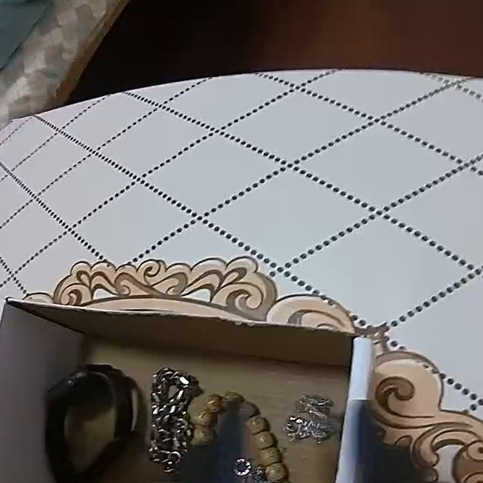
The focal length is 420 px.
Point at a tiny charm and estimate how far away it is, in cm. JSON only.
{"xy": [313, 421], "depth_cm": 20.1}
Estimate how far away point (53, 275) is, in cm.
26.2
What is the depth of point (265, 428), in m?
0.20
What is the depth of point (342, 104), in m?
0.26
